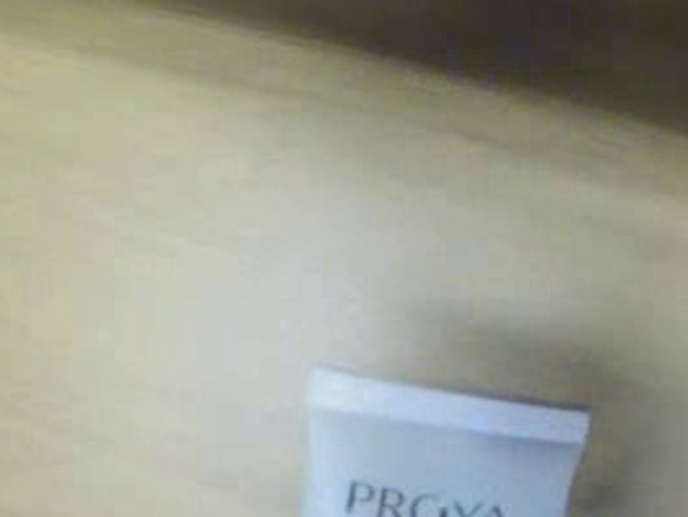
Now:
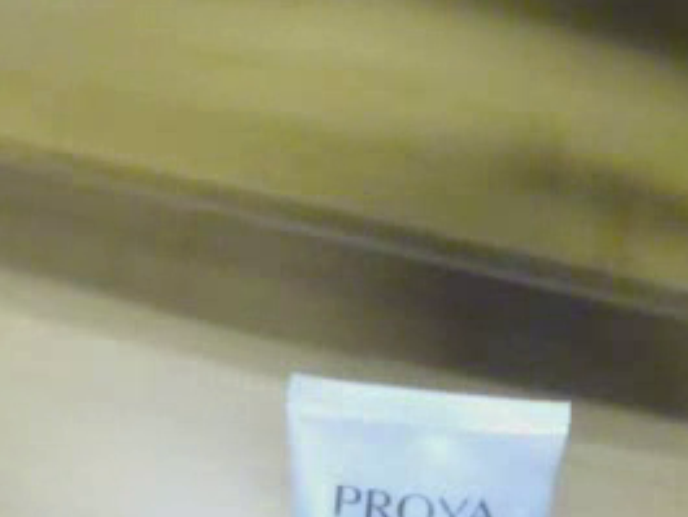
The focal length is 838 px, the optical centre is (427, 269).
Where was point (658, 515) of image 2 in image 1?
out of view
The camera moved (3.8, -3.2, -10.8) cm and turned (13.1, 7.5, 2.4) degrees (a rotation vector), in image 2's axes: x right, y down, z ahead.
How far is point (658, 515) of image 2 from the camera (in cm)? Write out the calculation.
Match in image 1: out of view, so can't triangulate
Depth by eye ~ 25.6 cm
